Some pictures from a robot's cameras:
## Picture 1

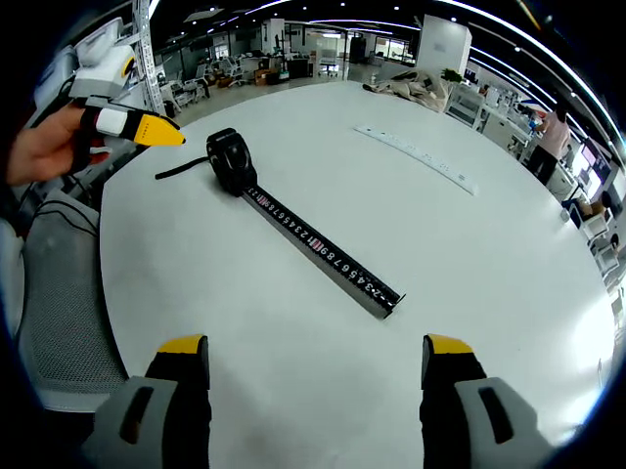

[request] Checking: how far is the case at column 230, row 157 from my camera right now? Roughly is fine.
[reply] The case at column 230, row 157 lies at roughly 24 cm from the camera.
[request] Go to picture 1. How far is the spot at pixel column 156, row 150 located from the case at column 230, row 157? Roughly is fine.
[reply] The distance from the spot at pixel column 156, row 150 to the case at column 230, row 157 is 39 cm.
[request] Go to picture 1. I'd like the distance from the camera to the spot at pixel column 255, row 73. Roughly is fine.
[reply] The picture puts the spot at pixel column 255, row 73 at a depth of 336 cm.
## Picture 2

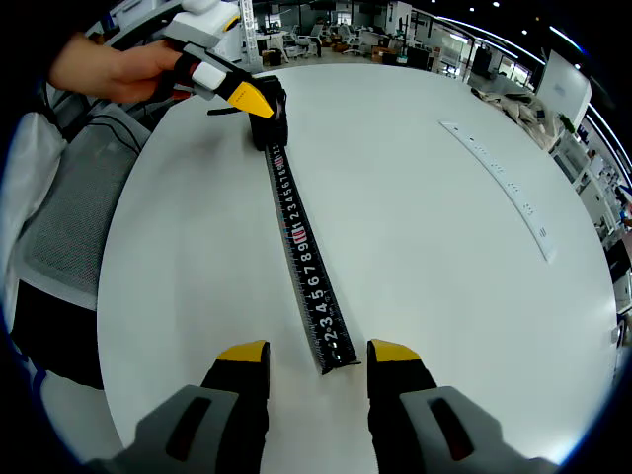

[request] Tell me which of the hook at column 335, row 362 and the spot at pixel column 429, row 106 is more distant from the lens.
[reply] Comparing how far the hook at column 335, row 362 and the spot at pixel column 429, row 106 are from the camera, the farther is the spot at pixel column 429, row 106.
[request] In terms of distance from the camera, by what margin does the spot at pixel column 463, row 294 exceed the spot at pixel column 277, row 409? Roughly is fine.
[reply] The offset in depth of the spot at pixel column 463, row 294 relative to the spot at pixel column 277, row 409 is 4 cm.
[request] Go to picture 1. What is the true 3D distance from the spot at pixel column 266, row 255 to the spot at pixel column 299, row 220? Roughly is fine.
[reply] The Euclidean distance from the spot at pixel column 266, row 255 to the spot at pixel column 299, row 220 measures 6 cm.
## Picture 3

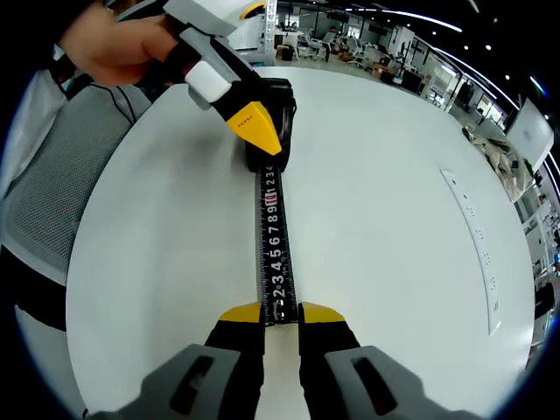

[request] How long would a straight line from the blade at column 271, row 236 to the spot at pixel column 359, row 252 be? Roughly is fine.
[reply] Measured in 3D, the distance from the blade at column 271, row 236 to the spot at pixel column 359, row 252 is 8 cm.
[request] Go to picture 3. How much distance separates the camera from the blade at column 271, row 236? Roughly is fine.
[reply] The camera sees the blade at column 271, row 236 at a depth of 14 cm.
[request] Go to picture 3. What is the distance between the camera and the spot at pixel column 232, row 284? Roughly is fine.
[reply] From where the picture was taken, the spot at pixel column 232, row 284 is about 13 cm away.
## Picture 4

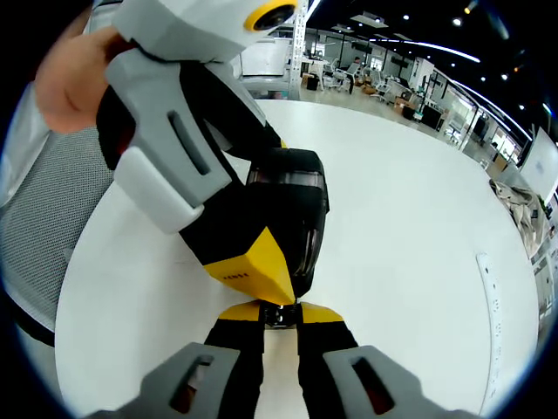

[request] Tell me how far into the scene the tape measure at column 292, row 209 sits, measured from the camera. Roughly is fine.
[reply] From the viewpoint of this photo, the tape measure at column 292, row 209 is 9 cm away.
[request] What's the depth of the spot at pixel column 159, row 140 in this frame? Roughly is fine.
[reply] The picture puts the spot at pixel column 159, row 140 at a depth of 4 cm.
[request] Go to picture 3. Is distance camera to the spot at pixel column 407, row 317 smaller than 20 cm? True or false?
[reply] true
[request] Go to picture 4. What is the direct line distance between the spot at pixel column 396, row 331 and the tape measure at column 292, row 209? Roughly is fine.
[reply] The direct distance between the spot at pixel column 396, row 331 and the tape measure at column 292, row 209 works out to 14 cm.
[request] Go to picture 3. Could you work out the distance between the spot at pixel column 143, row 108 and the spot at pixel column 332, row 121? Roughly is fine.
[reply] The distance from the spot at pixel column 143, row 108 to the spot at pixel column 332, row 121 is 43 cm.
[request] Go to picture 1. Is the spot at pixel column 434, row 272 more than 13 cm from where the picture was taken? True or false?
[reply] true
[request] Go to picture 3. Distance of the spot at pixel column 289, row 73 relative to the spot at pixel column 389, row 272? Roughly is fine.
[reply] The actual distance between the spot at pixel column 389, row 272 and the spot at pixel column 289, row 73 is close to 50 cm.
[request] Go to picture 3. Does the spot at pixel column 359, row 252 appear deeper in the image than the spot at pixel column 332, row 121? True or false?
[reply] false
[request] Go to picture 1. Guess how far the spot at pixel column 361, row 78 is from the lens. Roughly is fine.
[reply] The picture puts the spot at pixel column 361, row 78 at a depth of 382 cm.
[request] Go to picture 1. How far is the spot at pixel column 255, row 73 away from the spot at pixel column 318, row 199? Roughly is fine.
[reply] Between the spot at pixel column 255, row 73 and the spot at pixel column 318, row 199, the distance is 504 cm.
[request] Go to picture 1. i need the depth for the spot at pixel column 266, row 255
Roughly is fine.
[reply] Looking through the camera, the spot at pixel column 266, row 255 is about 23 cm away.
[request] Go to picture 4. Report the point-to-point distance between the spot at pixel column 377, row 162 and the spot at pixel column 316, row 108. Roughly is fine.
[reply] Measured point to point, the spot at pixel column 377, row 162 and the spot at pixel column 316, row 108 are 24 cm apart.
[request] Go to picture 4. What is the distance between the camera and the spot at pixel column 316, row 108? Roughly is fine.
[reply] The depth of the spot at pixel column 316, row 108 is 40 cm.
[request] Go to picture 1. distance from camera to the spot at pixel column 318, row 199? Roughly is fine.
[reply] The distance between the camera and the spot at pixel column 318, row 199 comes out to 28 cm.
